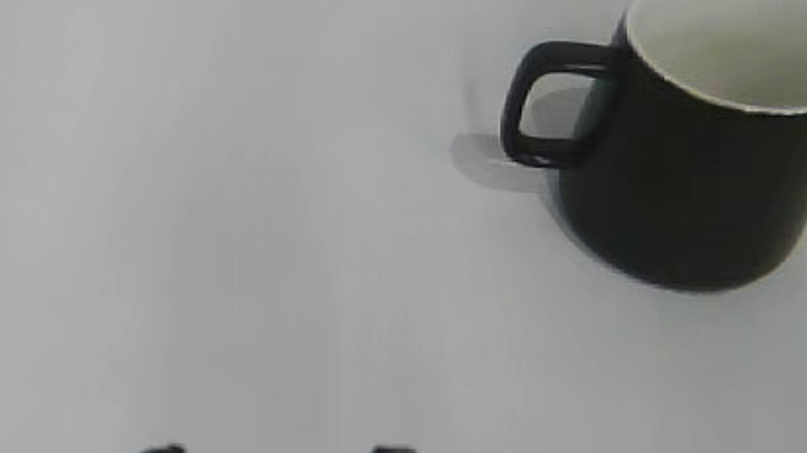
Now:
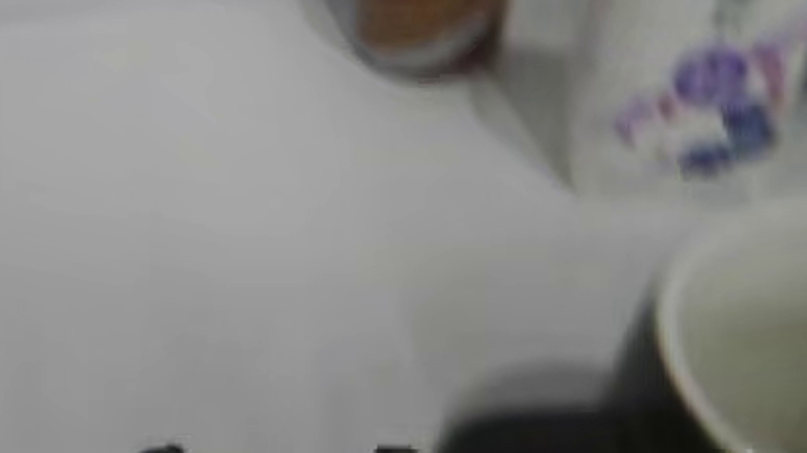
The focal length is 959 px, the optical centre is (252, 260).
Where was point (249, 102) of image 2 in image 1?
out of view
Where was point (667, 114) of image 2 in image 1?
out of view
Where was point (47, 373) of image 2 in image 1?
[315, 50]
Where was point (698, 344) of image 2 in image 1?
[655, 31]
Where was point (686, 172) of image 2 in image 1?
out of view
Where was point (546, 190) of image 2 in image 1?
out of view
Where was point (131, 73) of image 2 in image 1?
out of view
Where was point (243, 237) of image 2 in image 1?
out of view
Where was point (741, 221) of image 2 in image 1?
out of view
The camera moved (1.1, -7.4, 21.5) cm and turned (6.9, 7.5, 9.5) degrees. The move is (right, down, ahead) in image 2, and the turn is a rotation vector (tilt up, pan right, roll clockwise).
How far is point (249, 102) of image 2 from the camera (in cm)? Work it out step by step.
In image 1: out of view, so can't triangulate
Estimated depth ≈ 35.2 cm
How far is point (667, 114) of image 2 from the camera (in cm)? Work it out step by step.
In image 1: out of view, so can't triangulate
Estimated depth ≈ 27.7 cm
